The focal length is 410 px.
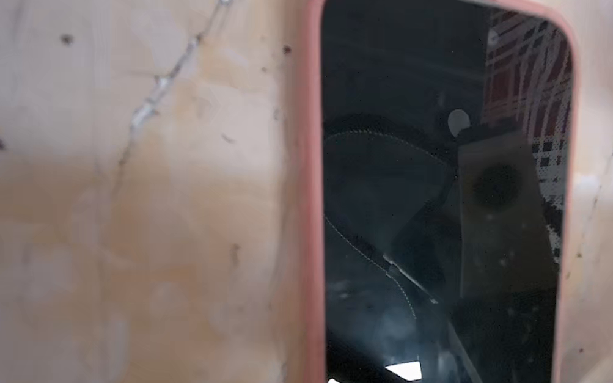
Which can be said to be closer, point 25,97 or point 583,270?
point 25,97

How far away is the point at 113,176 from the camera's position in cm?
8.4

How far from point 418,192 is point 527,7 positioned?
2.07 inches

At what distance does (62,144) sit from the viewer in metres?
0.082

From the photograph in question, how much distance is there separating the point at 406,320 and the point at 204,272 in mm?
46

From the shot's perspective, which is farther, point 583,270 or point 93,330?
point 583,270

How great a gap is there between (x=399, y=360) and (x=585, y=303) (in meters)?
0.079

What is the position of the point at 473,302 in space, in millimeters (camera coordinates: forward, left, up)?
(98, -43, -26)

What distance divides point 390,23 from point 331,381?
2.88 inches

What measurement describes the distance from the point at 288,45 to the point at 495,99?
0.165 feet

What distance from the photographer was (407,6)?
0.092 metres

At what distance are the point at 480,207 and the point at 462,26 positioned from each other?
0.040m

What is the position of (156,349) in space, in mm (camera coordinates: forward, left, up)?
(85, 28, -29)

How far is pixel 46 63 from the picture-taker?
8.1 cm

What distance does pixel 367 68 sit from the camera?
0.090 meters

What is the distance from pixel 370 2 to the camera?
90mm

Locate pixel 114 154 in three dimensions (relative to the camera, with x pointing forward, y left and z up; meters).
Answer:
(0.084, 0.033, 0.005)

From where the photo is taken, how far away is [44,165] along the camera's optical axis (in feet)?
0.266

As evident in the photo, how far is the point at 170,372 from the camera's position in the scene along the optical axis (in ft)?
0.282

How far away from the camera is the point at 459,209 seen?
9.7 cm

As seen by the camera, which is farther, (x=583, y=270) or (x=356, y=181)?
(x=583, y=270)
